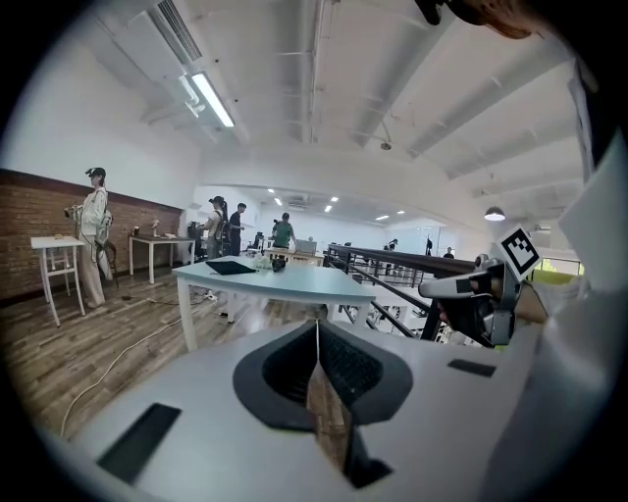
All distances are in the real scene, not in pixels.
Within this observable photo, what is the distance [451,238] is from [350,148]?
4.569 m

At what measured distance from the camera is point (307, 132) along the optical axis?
270.9 centimetres

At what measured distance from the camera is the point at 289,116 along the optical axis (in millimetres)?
2331

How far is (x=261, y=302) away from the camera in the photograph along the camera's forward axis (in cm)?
208.0

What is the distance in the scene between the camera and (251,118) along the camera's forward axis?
2.268 metres

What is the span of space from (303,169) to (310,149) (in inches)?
21.34

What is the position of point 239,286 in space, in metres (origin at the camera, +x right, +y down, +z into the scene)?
(-0.382, 0.192, 0.703)

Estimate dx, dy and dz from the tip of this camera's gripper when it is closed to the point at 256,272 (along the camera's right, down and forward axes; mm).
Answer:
(-401, 101, 857)

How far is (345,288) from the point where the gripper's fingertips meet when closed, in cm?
79.9

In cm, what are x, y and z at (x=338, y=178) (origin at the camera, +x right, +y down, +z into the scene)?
(54.4, -162.3, 318.0)

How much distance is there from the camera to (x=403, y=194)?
329.3 cm

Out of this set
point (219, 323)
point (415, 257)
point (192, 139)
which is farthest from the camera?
point (192, 139)

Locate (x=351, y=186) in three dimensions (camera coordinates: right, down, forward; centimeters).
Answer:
(86.4, -145.2, 320.7)

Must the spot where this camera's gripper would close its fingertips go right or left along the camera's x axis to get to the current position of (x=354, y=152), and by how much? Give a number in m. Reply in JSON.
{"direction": "right", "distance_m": 0.968}

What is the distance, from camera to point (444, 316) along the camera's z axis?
0.638 feet

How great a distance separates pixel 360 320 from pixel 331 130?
12.034 ft

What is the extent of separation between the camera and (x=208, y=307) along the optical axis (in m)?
1.590

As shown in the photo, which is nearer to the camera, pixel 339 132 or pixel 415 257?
pixel 415 257

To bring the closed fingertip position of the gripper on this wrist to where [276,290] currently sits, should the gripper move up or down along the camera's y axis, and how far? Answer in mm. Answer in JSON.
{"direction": "down", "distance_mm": 155}

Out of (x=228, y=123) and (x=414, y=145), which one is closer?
(x=228, y=123)

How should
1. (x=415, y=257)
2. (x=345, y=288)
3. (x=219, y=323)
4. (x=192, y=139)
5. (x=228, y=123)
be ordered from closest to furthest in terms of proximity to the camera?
1. (x=415, y=257)
2. (x=345, y=288)
3. (x=219, y=323)
4. (x=228, y=123)
5. (x=192, y=139)

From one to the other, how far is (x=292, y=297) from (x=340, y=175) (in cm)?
319.9

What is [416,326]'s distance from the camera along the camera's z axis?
130.84 inches

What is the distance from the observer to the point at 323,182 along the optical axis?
3.174 metres

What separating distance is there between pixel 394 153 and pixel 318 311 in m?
4.109

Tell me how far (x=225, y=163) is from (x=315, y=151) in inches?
87.68

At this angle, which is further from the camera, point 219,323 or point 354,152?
point 354,152
